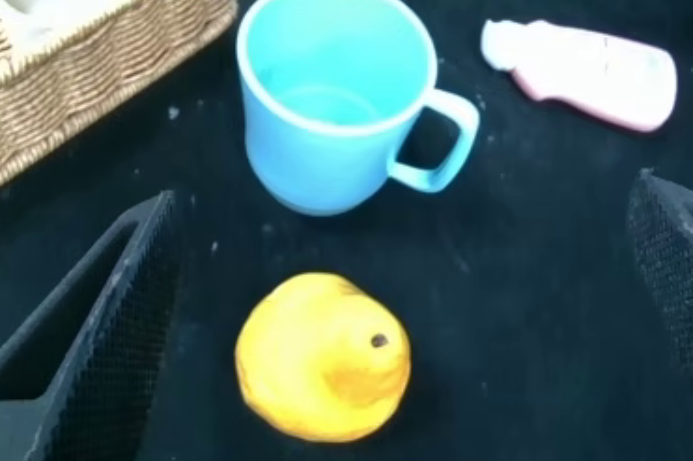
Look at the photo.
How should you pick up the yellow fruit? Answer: Grip it gently around its sides.
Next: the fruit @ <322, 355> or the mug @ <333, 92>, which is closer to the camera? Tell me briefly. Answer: Looks like the fruit.
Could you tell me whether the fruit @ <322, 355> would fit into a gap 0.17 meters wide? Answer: Yes.
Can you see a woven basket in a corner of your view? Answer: Yes, part of a woven basket is visible in the upper left corner.
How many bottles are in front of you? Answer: One bottle.
